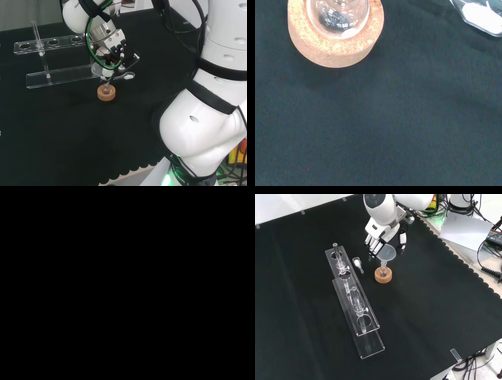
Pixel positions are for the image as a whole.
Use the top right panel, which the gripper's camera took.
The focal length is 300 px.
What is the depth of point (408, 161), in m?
0.252
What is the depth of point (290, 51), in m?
0.256
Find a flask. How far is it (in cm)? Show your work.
Pixel: (338, 8)
Edge pixels: (307, 4), (368, 4)
Size in the image = 368 − 307 = 61 px
Physical size ≈ 4.8 cm
Distance = focal length × physical size / size in the image = 300 × 4.8 / 61 = 23.6 cm
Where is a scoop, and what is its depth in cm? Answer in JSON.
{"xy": [474, 10], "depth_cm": 30.2}
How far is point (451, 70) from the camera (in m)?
0.289
